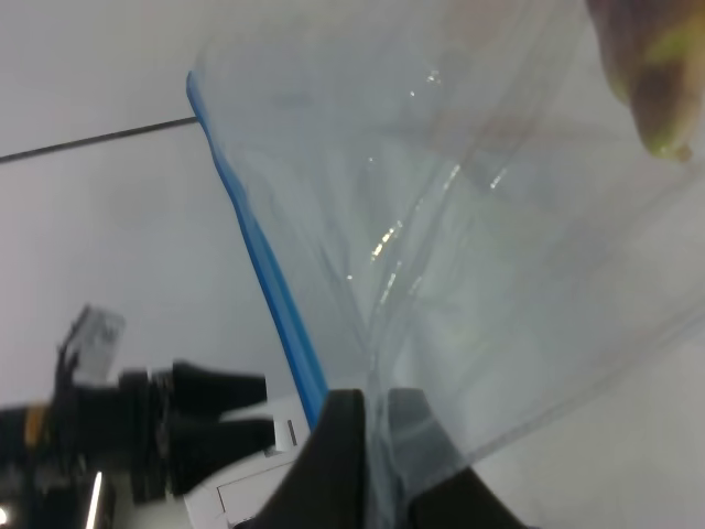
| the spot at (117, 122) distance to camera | 77 centimetres |
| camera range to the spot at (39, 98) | 74 centimetres |
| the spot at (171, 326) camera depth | 88 centimetres |
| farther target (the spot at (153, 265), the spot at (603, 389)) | the spot at (153, 265) |
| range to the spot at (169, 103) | 77 centimetres |
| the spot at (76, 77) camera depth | 73 centimetres |
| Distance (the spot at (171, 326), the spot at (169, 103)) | 29 centimetres |
